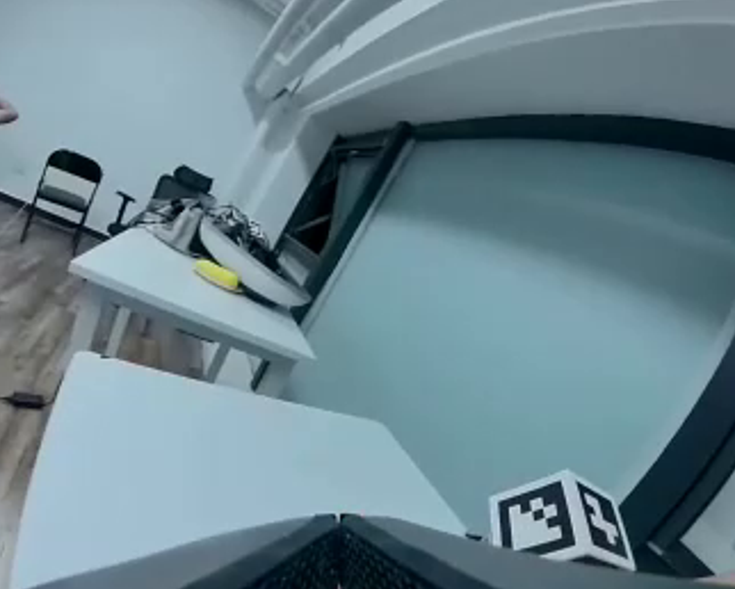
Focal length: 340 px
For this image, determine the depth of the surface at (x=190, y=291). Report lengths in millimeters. I'd estimate 837 millimeters.
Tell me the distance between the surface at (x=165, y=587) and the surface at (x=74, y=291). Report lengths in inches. Best guess: 100.7 inches.
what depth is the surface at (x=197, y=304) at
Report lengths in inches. I'd say 30.7 inches.
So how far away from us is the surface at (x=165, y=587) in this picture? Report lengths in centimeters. About 5.0 centimeters from the camera.
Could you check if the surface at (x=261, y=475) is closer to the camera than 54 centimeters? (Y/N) Y
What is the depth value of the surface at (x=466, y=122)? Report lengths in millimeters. About 1347 millimeters from the camera.
